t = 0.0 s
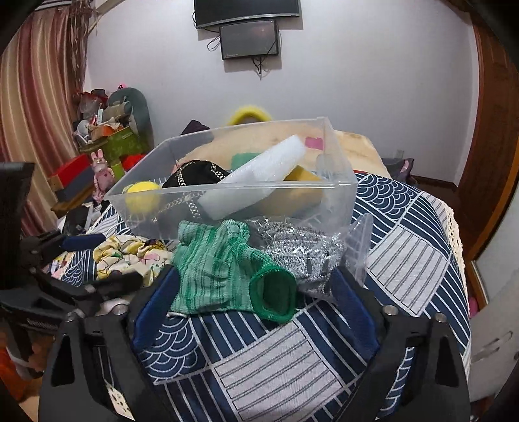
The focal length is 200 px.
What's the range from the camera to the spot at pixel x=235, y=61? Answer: Close to 1113 mm.
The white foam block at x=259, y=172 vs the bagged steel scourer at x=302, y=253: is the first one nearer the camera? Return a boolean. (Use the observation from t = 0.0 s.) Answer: False
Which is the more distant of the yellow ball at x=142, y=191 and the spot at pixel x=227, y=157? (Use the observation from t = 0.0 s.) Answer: It's the spot at pixel x=227, y=157.
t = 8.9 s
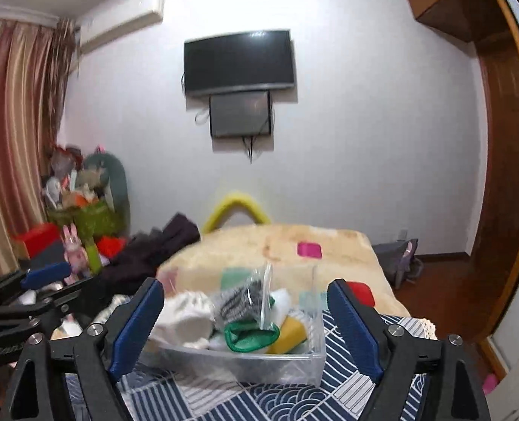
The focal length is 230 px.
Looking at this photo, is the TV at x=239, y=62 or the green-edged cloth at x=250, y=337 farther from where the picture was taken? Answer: The TV is the farther one.
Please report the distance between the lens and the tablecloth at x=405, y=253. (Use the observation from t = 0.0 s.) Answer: It's roughly 140 mm from the lens.
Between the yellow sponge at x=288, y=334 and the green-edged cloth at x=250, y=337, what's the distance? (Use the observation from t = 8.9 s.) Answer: My estimate is 66 mm.
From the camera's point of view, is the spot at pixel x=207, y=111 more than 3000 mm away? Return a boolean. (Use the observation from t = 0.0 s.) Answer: False
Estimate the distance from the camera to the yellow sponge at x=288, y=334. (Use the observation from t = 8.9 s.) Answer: It's roughly 259 mm from the lens.
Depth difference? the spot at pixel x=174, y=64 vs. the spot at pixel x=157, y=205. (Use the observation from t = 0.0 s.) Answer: Roughly 970 mm.
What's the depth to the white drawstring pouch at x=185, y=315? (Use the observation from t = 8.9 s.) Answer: Around 239 mm.
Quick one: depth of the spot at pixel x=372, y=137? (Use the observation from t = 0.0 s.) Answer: 1304 mm or so.
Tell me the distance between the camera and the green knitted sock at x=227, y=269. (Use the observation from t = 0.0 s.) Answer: About 150 mm from the camera.
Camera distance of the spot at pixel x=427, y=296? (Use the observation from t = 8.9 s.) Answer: Close to 1228 mm.
